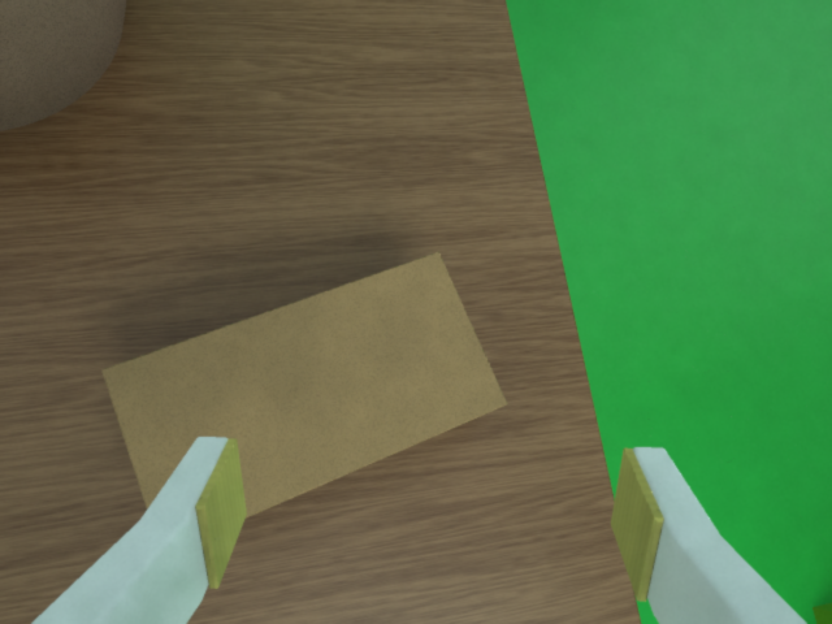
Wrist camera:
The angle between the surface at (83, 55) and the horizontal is 78 degrees.
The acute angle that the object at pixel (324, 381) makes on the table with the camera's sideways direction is 23 degrees.
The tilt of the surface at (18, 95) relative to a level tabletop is 78 degrees.
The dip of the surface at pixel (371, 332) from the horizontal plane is 0 degrees.
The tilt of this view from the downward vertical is 19 degrees.
